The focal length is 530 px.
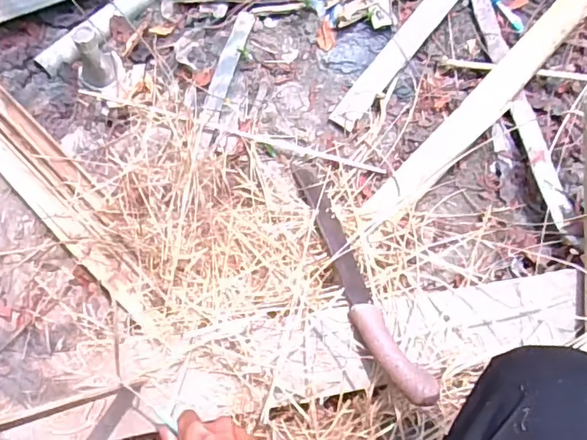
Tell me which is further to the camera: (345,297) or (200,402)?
(345,297)

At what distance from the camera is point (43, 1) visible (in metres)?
0.934

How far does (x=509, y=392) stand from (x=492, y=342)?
277mm

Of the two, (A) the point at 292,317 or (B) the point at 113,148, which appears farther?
(B) the point at 113,148

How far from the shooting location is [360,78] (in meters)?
0.908

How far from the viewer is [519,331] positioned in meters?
0.661

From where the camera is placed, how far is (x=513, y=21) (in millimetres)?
981

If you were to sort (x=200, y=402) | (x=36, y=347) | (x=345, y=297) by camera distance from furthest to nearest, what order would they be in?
1. (x=36, y=347)
2. (x=345, y=297)
3. (x=200, y=402)

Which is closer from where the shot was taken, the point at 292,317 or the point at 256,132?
the point at 292,317

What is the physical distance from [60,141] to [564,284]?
784mm

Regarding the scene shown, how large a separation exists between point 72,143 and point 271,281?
44.0cm

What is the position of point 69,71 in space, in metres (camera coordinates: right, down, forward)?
(-0.387, -0.258, 0.927)

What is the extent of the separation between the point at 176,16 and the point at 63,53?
0.209 meters

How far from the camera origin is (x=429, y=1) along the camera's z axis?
957 millimetres

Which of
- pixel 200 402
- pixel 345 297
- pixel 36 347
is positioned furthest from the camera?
pixel 36 347

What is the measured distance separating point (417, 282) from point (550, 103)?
1.522ft

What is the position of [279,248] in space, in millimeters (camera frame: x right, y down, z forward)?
(-18, 38, 715)

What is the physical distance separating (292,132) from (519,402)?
23.11 inches

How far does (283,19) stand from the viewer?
0.959 metres

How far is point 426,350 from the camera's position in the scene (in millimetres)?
638

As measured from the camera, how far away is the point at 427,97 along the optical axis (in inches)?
35.52

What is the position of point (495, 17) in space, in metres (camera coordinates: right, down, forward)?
(0.364, -0.366, 0.967)

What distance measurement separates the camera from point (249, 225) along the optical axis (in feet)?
2.407
